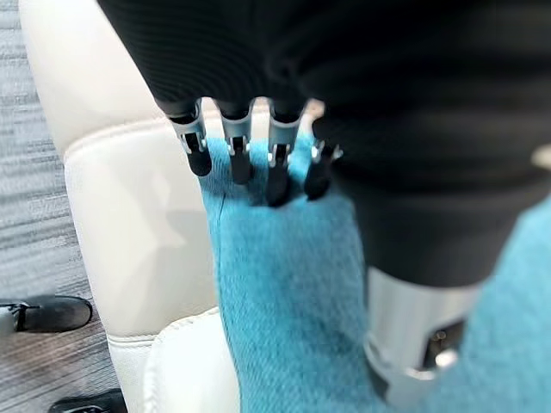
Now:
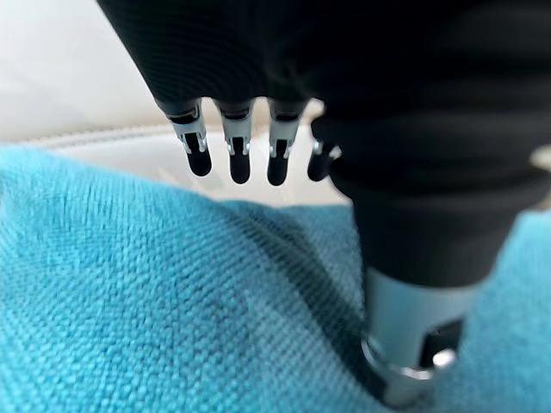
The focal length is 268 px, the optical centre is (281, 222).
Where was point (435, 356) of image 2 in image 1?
on the gripper
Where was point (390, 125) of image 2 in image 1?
on the gripper
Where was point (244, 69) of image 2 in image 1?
on the gripper
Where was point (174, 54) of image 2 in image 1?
on the gripper
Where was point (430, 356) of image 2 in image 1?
on the gripper
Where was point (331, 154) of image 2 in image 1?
on the gripper
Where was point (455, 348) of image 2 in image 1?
on the gripper
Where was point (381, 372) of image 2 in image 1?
on the gripper
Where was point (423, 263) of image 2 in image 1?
on the gripper
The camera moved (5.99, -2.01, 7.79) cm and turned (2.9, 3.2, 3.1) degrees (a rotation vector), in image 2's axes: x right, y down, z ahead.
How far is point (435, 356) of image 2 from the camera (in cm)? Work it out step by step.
Match in image 1: it moves with the camera, so can't triangulate
Depth by eye: about 7.8 cm
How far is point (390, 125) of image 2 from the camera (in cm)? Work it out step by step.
Match in image 1: it moves with the camera, so can't triangulate
Depth by eye: about 5.3 cm
